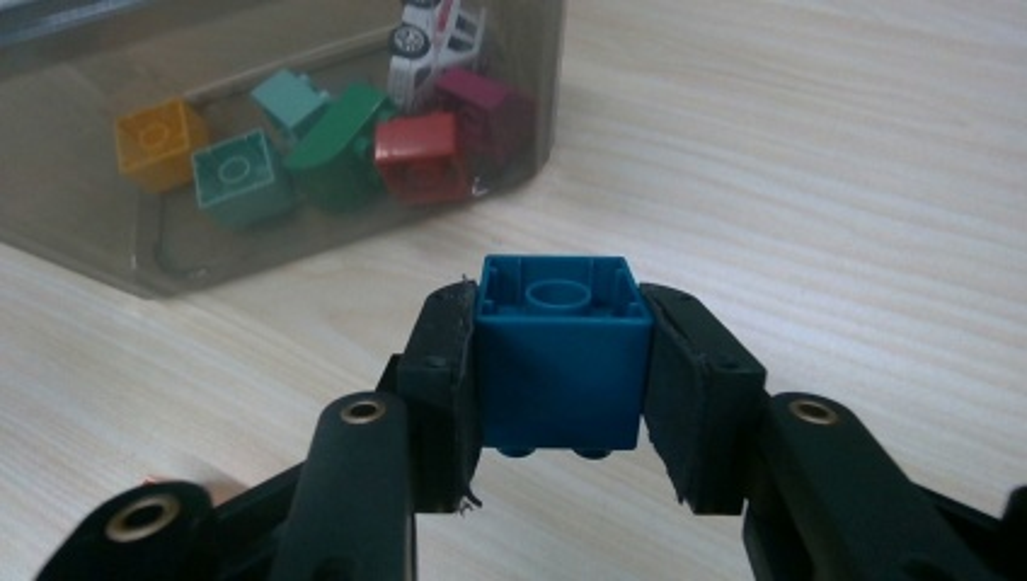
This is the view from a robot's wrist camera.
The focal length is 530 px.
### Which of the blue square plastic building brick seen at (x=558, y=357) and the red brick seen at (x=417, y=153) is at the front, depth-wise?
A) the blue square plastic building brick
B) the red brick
A)

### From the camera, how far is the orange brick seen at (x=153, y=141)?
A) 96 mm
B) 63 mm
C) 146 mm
C)

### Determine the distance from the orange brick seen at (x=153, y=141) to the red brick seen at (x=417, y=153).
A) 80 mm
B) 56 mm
A)

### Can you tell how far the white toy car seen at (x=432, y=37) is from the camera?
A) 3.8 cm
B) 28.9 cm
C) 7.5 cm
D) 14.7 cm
D)

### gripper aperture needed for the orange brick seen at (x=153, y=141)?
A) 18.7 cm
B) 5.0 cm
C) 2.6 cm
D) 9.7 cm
C)

